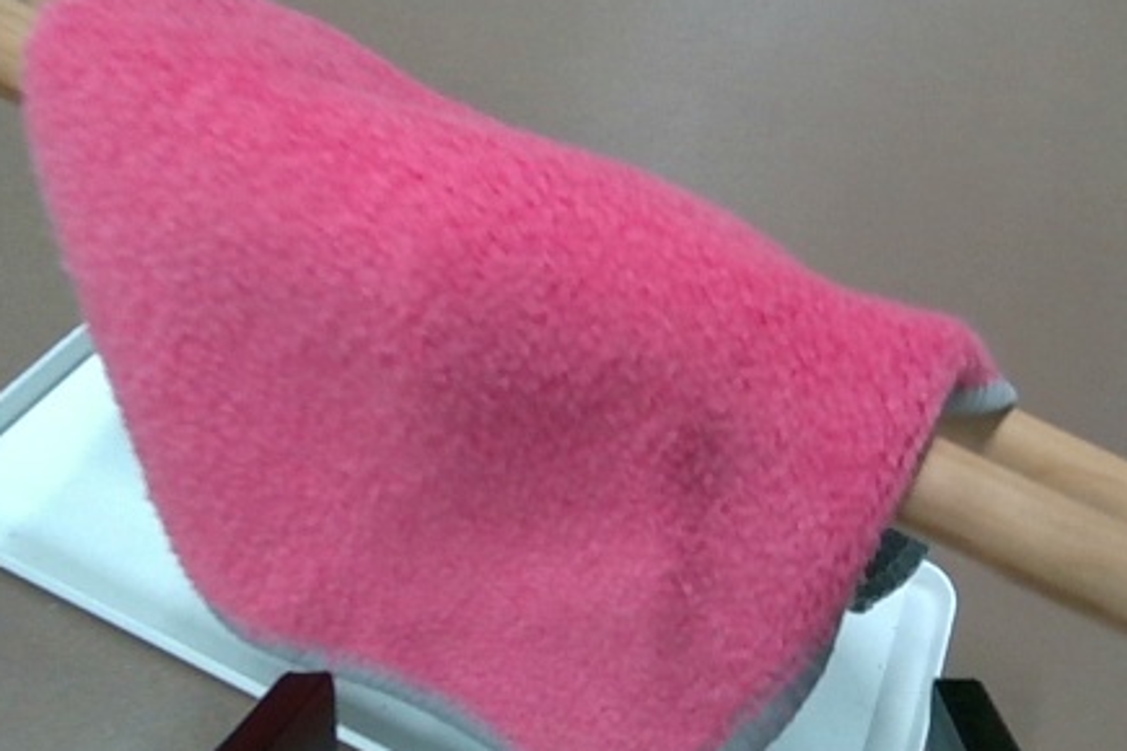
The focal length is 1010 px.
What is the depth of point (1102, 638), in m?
0.284
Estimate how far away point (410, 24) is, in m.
0.388
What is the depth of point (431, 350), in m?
0.135
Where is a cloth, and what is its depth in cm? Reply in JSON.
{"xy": [511, 413], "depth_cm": 13.8}
